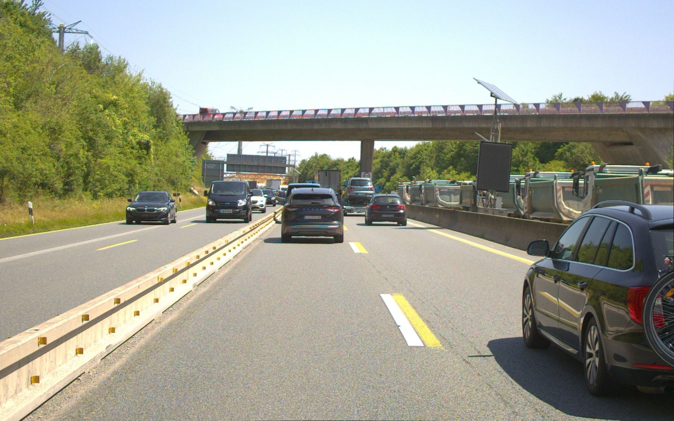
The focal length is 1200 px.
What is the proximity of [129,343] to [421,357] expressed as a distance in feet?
8.96

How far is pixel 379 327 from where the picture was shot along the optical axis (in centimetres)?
1334

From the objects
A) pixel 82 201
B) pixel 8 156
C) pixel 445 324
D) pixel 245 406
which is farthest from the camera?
pixel 82 201

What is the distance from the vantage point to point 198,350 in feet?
37.1

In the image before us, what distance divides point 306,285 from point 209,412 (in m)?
10.9

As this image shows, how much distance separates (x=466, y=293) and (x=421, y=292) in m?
0.67

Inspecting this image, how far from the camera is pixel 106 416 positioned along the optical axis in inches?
317

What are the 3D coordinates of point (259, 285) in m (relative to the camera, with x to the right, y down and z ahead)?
(-1.18, 1.24, 18.91)

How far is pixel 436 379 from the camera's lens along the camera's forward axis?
9920mm

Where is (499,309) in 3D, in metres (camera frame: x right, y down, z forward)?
(2.14, 1.33, 15.65)

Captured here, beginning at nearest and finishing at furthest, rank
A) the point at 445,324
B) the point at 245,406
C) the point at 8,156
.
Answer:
the point at 245,406 < the point at 445,324 < the point at 8,156

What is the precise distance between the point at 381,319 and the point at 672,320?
287 inches

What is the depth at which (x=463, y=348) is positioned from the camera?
461 inches

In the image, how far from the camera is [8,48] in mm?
63960

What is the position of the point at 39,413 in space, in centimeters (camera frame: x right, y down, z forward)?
(-191, 133, 777)

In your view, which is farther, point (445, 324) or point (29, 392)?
point (445, 324)

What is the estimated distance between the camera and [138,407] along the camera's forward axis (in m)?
8.40

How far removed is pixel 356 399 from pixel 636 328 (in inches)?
93.3

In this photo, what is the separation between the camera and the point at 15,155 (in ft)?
155

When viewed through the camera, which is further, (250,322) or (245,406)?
(250,322)

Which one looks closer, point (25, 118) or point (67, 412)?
point (67, 412)

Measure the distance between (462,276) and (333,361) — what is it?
35.5ft

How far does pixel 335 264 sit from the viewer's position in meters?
24.6
